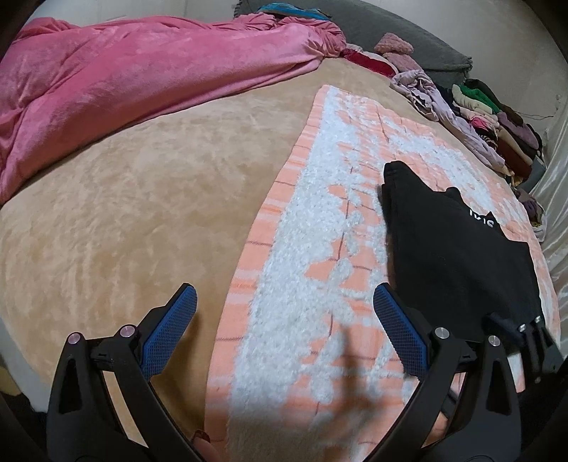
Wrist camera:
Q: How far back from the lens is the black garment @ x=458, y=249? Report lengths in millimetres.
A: around 190 mm
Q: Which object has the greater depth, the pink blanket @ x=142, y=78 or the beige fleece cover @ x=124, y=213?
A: the pink blanket
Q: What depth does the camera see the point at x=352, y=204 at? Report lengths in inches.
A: around 8.7 in
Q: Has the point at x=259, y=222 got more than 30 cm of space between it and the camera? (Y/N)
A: N
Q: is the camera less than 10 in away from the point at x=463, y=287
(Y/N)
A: Y
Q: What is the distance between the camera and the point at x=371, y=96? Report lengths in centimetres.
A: around 58.1 cm
